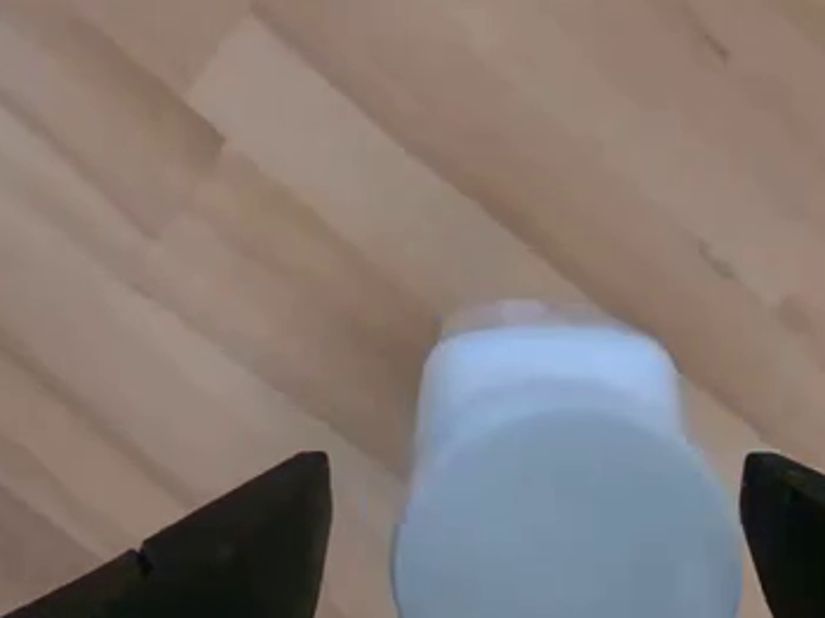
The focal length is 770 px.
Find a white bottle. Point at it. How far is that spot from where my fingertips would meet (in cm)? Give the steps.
Where the fingertips would meet: at (548, 479), depth ≈ 10.9 cm
White bottle: at (555, 513), depth ≈ 8.7 cm
Forward = object depth - fingertip depth = 8.7 - 10.9 = -2.2 cm
Right of the fingertips ≈ -0.1 cm
Down from the fingertips ≈ 0.0 cm
Total distance = √(forward² + right² + down²) = √((-2.2)² + (-0.1)² + 0.0²) = 2.2 cm
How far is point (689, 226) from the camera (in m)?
0.162
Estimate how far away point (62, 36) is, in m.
0.158
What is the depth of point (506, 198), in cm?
16.2
